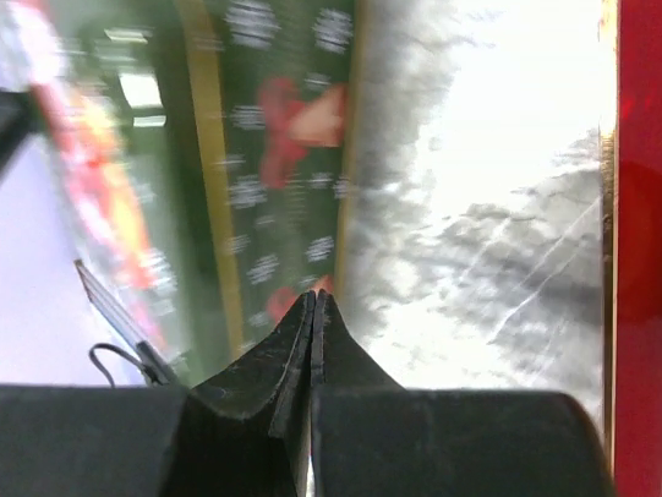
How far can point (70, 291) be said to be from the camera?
69.8 cm

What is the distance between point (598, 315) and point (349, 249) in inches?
3.75

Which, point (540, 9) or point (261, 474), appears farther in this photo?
point (540, 9)

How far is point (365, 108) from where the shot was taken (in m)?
0.155

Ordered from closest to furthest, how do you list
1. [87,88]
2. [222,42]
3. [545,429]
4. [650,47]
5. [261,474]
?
[545,429]
[261,474]
[650,47]
[222,42]
[87,88]

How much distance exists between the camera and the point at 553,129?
114mm

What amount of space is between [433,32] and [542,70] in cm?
3.1

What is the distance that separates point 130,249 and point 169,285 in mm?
28

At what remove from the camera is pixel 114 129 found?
13.5cm

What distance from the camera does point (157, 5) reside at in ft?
0.346

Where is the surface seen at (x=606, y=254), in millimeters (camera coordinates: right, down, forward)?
(67, 1, 116)

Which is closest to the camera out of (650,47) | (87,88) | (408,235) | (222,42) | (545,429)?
(545,429)

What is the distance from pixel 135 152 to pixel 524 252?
0.112 m

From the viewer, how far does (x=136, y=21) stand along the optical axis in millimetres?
105

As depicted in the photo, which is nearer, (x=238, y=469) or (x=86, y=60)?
(x=238, y=469)

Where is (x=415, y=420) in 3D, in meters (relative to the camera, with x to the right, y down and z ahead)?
(0.006, 0.012, 0.033)

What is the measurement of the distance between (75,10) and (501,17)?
0.353 ft

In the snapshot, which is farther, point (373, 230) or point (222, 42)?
point (373, 230)

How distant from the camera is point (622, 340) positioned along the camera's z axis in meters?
0.115

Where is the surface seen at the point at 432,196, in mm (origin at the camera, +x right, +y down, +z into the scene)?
(32, -16, 151)

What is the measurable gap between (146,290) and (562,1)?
0.505 ft

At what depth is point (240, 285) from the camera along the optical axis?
5.98 inches

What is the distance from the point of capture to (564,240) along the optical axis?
124 millimetres
